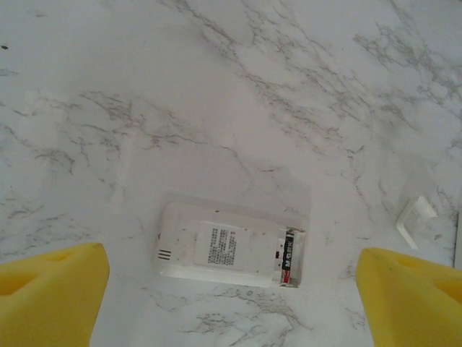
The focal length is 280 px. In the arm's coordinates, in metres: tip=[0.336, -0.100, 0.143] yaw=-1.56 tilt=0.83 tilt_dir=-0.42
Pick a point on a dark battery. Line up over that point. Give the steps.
Dark battery: pixel (288, 256)
Where the gripper would land: (166, 246)
Offset right in the picture ≈ 0.104 m
Offset up in the picture ≈ -0.009 m
Picture right, in the arm's axes = (cos(yaw), sin(yaw)) = (cos(-1.56), sin(-1.56)) = (0.011, -1.000)
Picture up, in the arm's axes = (-sin(yaw), cos(yaw)) = (1.000, 0.011)
Move = offset right × picture right + offset up × picture up = 0.104 × (0.011, -1.000) + (-0.009) × (1.000, 0.011) = (-0.008, -0.104) m
New position = tip + move = (0.336, -0.100) + (-0.008, -0.104) = (0.328, -0.204) m
Distance to move = √((-0.008)² + (-0.104)²) = 0.104 m
Lined up to begin with (within 0.02 m)? 0.104 ≥ 0.02, so no
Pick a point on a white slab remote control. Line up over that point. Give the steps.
White slab remote control: pixel (216, 246)
Where the gripper would land: (166, 246)
Offset right in the picture ≈ 0.038 m
Offset up in the picture ≈ 0.000 m
Picture right, in the arm's axes = (cos(yaw), sin(yaw)) = (cos(-1.56), sin(-1.56)) = (0.011, -1.000)
Picture up, in the arm's axes = (-sin(yaw), cos(yaw)) = (1.000, 0.011)
Move = offset right × picture right + offset up × picture up = 0.038 × (0.011, -1.000) + 0.000 × (1.000, 0.011) = (0.000, -0.038) m
New position = tip + move = (0.336, -0.100) + (0.000, -0.038) = (0.336, -0.138) m
Distance to move = √(0.000² + (-0.038)²) = 0.038 m
Lined up to begin with (within 0.02 m)? 0.038 ≥ 0.02, so no
